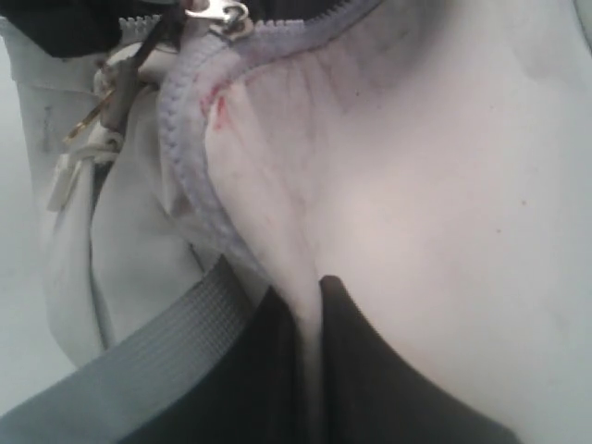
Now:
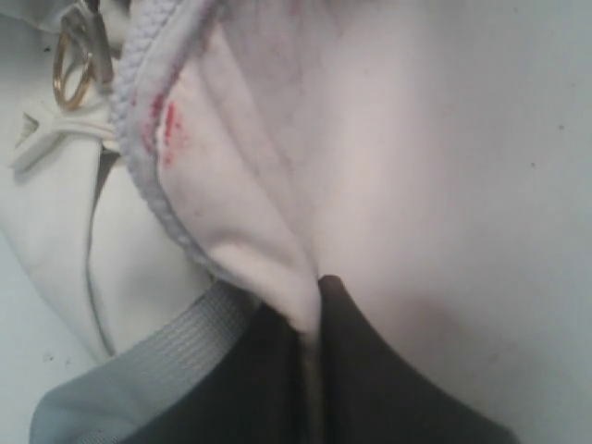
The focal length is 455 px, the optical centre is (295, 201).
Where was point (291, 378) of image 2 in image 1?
on the gripper
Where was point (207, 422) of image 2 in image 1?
on the gripper
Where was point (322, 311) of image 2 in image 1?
on the gripper
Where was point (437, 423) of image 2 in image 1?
on the gripper
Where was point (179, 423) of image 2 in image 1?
on the gripper
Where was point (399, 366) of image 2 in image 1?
on the gripper
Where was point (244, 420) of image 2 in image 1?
on the gripper
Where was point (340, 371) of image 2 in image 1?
on the gripper
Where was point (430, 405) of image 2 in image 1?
on the gripper
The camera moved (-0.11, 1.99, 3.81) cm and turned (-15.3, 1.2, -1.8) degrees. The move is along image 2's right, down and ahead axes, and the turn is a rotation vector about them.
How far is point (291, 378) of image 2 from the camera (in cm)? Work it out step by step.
In image 1: it moves with the camera, so can't triangulate
Depth by eye ≈ 7.3 cm
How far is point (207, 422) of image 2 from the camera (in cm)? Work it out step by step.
In image 1: it moves with the camera, so can't triangulate
Depth by eye ≈ 6.2 cm
